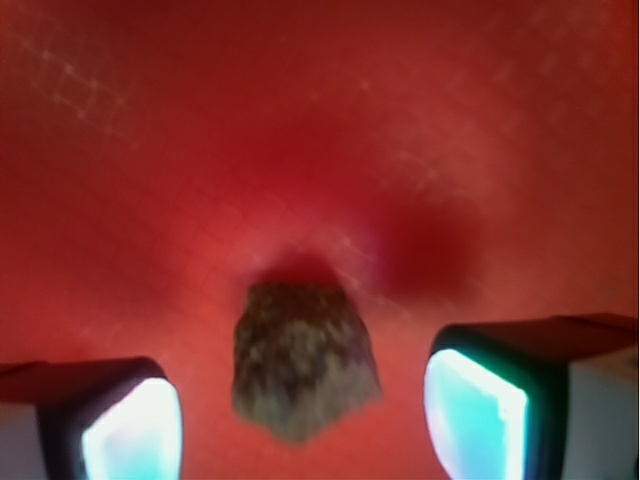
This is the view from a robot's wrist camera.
(1) Give me the depth of the spot at pixel 314,75.
Solution: 2.8 in
(2) How far back from the lens is the spot at pixel 386,125?
Solution: 2.9 in
(3) From where this photo was taken, how far away is the spot at pixel 67,279?
Solution: 3.5 in
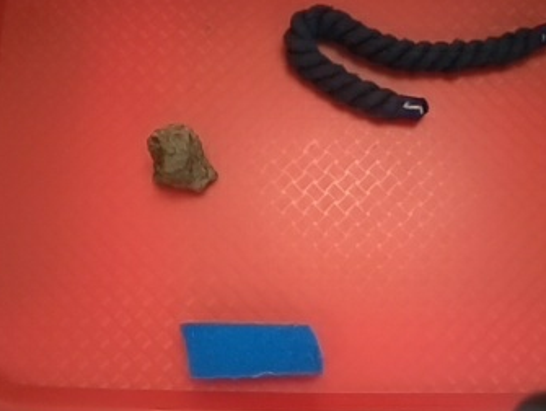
(4) Give me the depth of the rock at 181,162.
Solution: 10.8 in
(5) How far back from the lens is the spot at pixel 105,51?
Solution: 12.5 in
(6) From where this photo was taken, how far away is the spot at pixel 183,159?
Solution: 10.8 in
